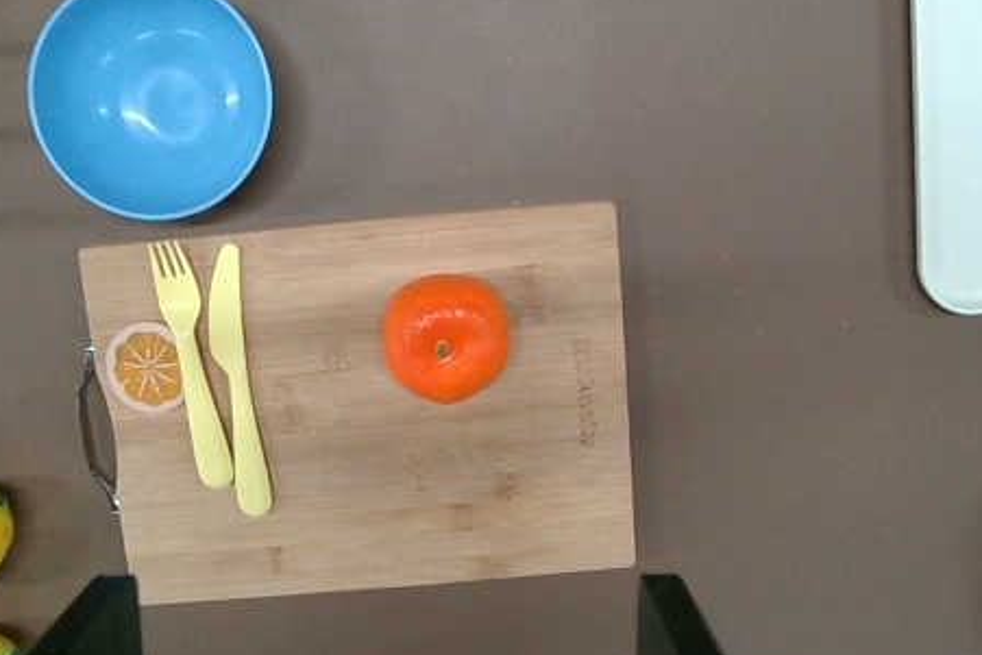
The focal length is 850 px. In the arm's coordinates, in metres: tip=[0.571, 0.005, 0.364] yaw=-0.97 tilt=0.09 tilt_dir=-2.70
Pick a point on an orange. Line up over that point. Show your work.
Orange: at (445, 320)
Where the gripper would land: (435, 280)
Offset right in the picture ≈ 0.006 m
Offset up in the picture ≈ -0.018 m
Picture right, in the arm's axes = (cos(yaw), sin(yaw)) = (cos(-0.97), sin(-0.97)) = (0.565, -0.825)
Picture up, in the arm's axes = (-sin(yaw), cos(yaw)) = (0.825, 0.565)
Move = offset right × picture right + offset up × picture up = 0.006 × (0.565, -0.825) + (-0.018) × (0.825, 0.565) = (-0.011, -0.015) m
Goal = tip + move = (0.571, 0.005) + (-0.011, -0.015) = (0.560, -0.010) m
Distance to move = √((-0.011)² + (-0.015)²) = 0.019 m
Lined up already (within 0.02 m)? 0.019 < 0.02, so yes
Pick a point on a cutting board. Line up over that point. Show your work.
Cutting board: at (401, 488)
Where the gripper would land: (435, 280)
Offset right in the picture ≈ -0.025 m
Offset up in the picture ≈ -0.139 m
Picture right, in the arm's axes = (cos(yaw), sin(yaw)) = (cos(-0.97), sin(-0.97)) = (0.565, -0.825)
Picture up, in the arm's axes = (-sin(yaw), cos(yaw)) = (0.825, 0.565)
Move = offset right × picture right + offset up × picture up = -0.025 × (0.565, -0.825) + (-0.139) × (0.825, 0.565) = (-0.129, -0.058) m
Goal = tip + move = (0.571, 0.005) + (-0.129, -0.058) = (0.442, -0.053) m
Distance to move = √((-0.129)² + (-0.058)²) = 0.141 m
Lined up already (within 0.02 m)? 0.141 ≥ 0.02, so no
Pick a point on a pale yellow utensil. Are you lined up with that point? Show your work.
Pale yellow utensil: at (179, 292)
Where the gripper would land: (435, 280)
Offset right in the picture ≈ -0.157 m
Offset up in the picture ≈ -0.010 m
Picture right, in the arm's axes = (cos(yaw), sin(yaw)) = (cos(-0.97), sin(-0.97)) = (0.565, -0.825)
Picture up, in the arm's axes = (-sin(yaw), cos(yaw)) = (0.825, 0.565)
Move = offset right × picture right + offset up × picture up = -0.157 × (0.565, -0.825) + (-0.010) × (0.825, 0.565) = (-0.097, 0.124) m
Goal = tip + move = (0.571, 0.005) + (-0.097, 0.124) = (0.474, 0.129) m
Distance to move = √((-0.097)² + 0.124²) = 0.157 m
Lined up (within 0.02 m)? 0.157 ≥ 0.02, so no
